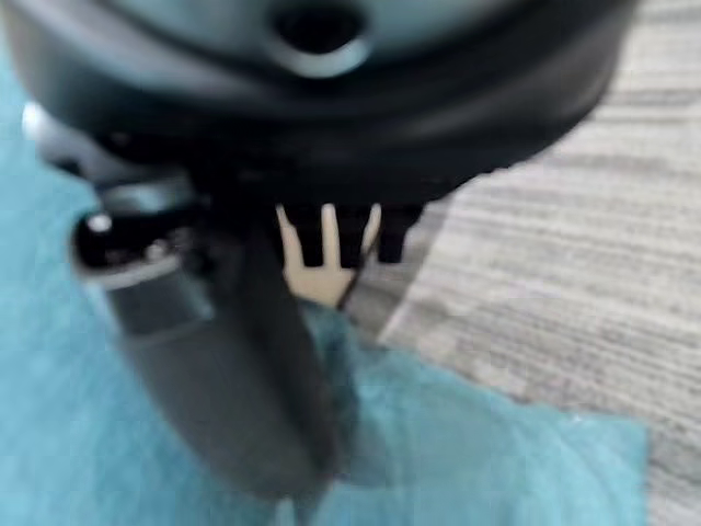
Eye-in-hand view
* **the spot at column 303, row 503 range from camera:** 8.5 cm
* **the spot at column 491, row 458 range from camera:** 14.1 cm
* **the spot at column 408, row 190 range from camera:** 6.8 cm
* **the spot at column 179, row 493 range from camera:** 8.0 cm
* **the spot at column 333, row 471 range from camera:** 8.5 cm
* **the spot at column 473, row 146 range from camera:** 5.1 cm
